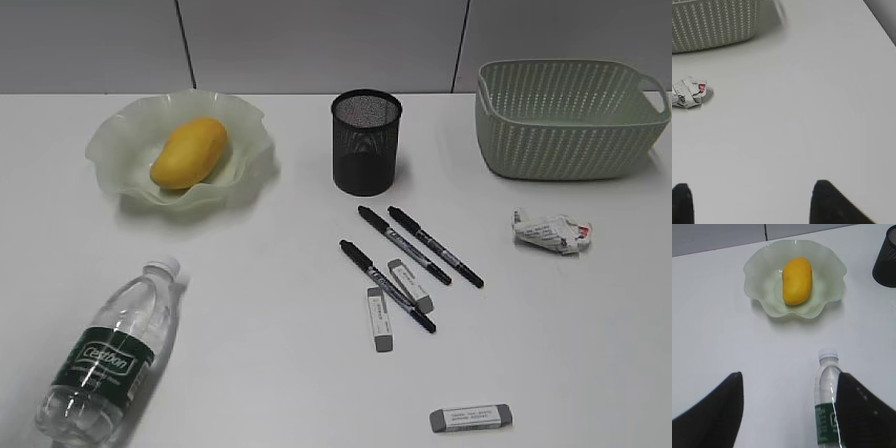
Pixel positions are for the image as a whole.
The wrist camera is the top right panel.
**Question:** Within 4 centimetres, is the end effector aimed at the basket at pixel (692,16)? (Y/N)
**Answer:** N

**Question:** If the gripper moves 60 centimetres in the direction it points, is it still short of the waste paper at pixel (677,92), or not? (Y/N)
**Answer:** N

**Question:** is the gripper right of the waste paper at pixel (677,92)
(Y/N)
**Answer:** Y

